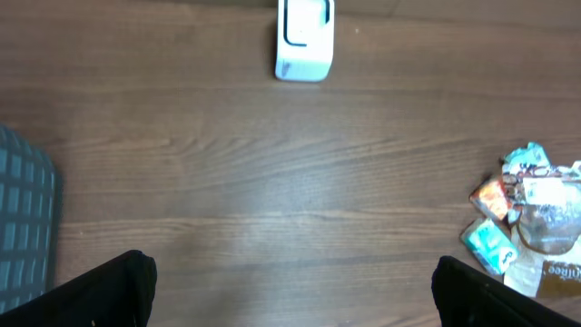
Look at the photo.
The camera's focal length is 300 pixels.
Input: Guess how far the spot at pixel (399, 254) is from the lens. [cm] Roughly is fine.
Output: 46 cm
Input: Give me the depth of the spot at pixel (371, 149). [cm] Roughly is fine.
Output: 50 cm
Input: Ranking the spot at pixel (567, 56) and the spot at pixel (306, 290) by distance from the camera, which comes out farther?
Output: The spot at pixel (567, 56)
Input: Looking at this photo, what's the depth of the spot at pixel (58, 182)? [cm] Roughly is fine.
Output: 40 cm
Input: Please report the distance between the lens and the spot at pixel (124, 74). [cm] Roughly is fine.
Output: 46 cm
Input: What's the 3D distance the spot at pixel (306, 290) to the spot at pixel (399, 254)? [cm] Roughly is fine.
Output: 16 cm
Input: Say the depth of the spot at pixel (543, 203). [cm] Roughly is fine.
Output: 45 cm
